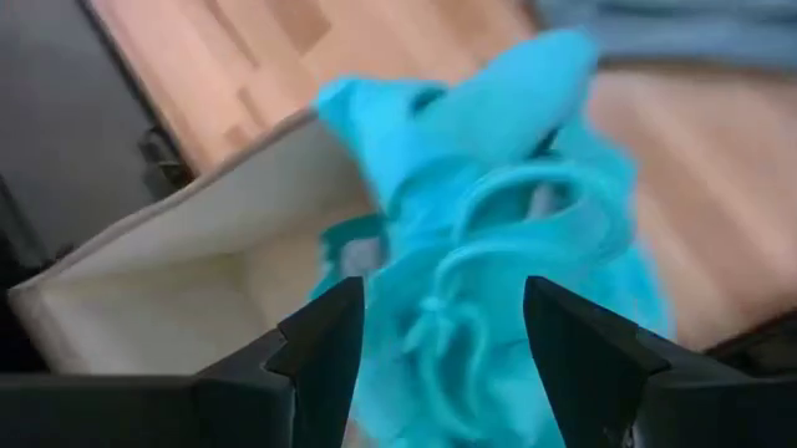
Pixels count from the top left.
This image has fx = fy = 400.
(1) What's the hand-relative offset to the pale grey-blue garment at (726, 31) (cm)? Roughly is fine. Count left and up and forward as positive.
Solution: [-22, +9, +22]
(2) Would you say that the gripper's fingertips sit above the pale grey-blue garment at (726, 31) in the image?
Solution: no
